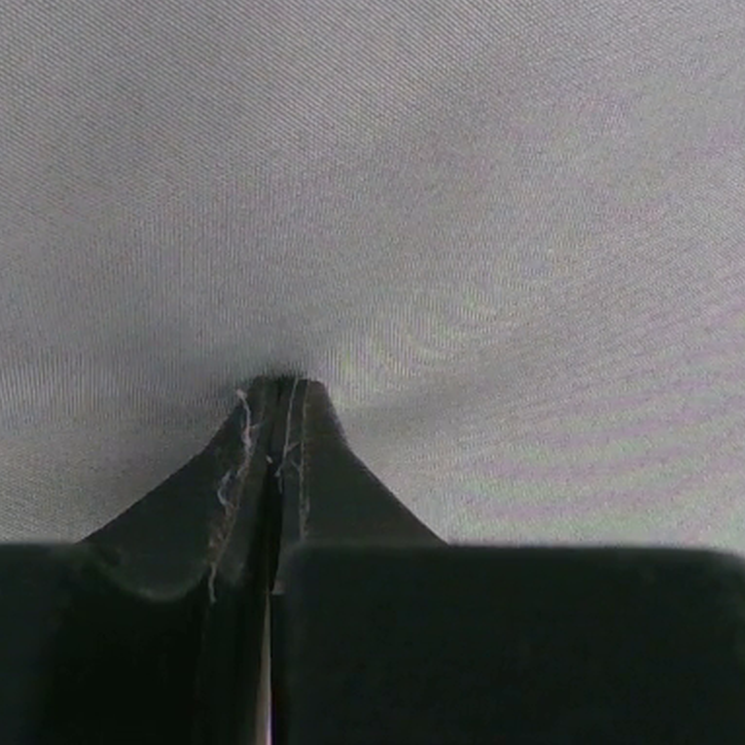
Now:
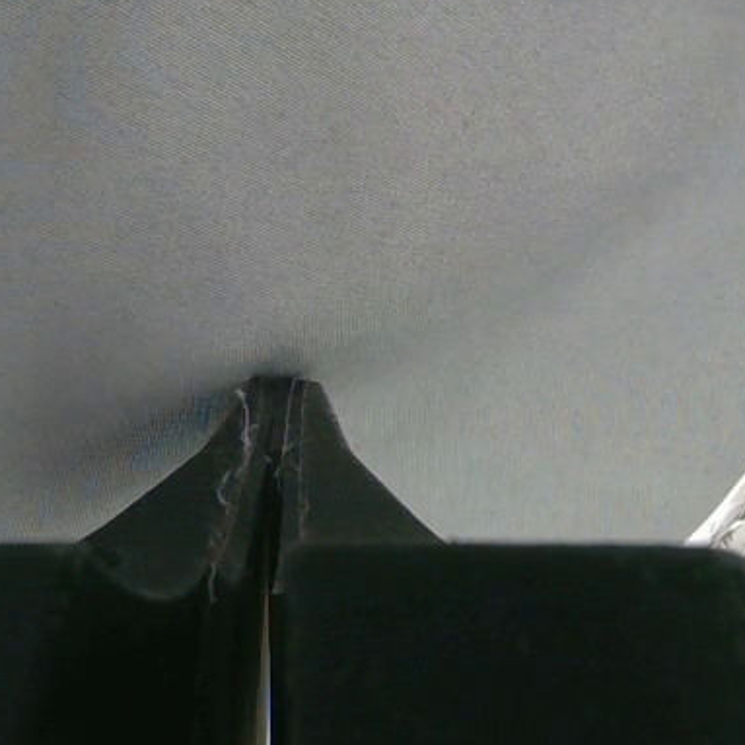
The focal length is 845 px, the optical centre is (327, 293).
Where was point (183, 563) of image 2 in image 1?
on the gripper
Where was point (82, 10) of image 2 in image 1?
out of view
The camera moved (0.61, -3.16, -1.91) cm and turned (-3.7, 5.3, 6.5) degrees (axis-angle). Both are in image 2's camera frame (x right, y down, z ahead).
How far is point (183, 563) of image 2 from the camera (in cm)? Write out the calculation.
Same point in image 1: it moves with the camera, so can't triangulate
Estimated depth ≈ 7.3 cm
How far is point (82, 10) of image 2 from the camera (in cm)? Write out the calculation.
Same point in image 1: out of view, so can't triangulate
Estimated depth ≈ 11.5 cm
